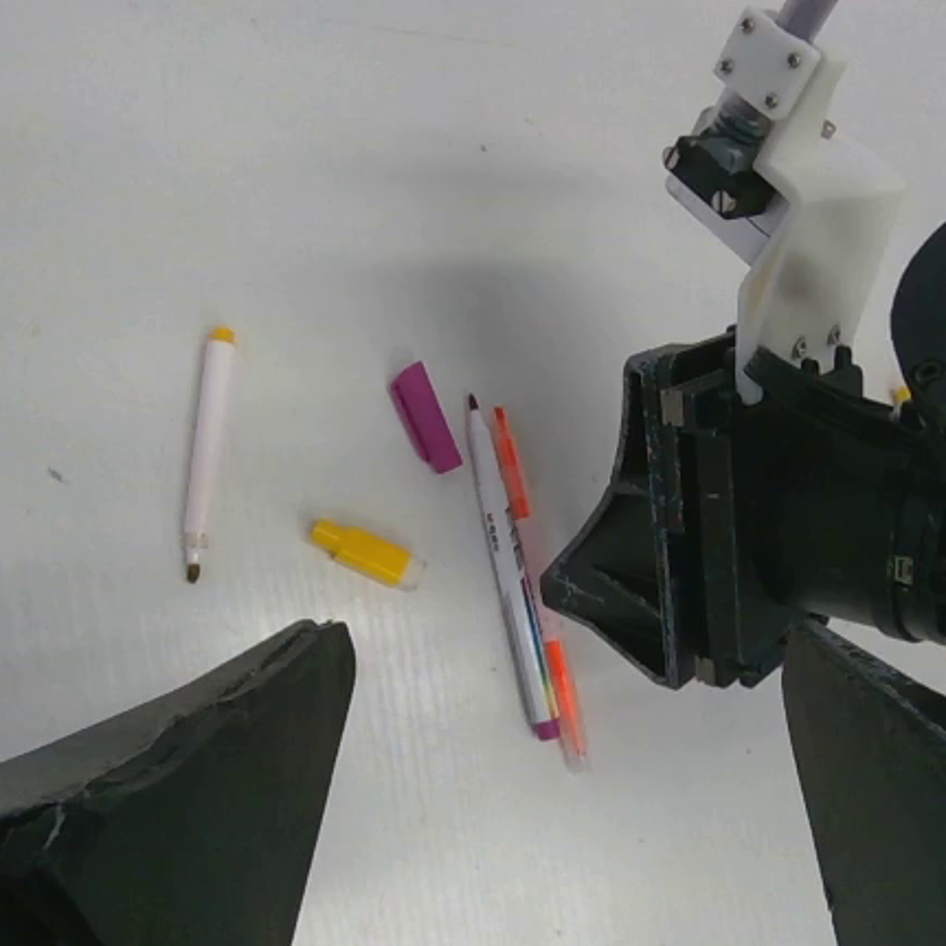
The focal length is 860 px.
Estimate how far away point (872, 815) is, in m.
0.105
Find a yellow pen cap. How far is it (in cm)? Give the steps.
Position in the image: (367, 554)
Edges: (315, 527), (417, 578)
Apparent size = √((417 − 315)² + (578 − 527)²) = 114 px
Actual size ≈ 4.0 cm
Depth = focal length × actual size ÷ apparent size = 860 × 4.0 ÷ 114 = 30.2 cm
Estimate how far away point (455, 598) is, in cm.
32.4
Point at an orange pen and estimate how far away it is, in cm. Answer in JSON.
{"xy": [556, 659], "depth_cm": 33.3}
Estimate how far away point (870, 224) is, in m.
0.216
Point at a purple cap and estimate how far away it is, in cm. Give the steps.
Position in the image: (411, 389)
Edges: (404, 372), (445, 472)
Apparent size = √((445 − 404)² + (472 − 372)²) = 108 px
Actual size ≈ 4.0 cm
Depth = focal length × actual size ÷ apparent size = 860 × 4.0 ÷ 108 = 31.9 cm
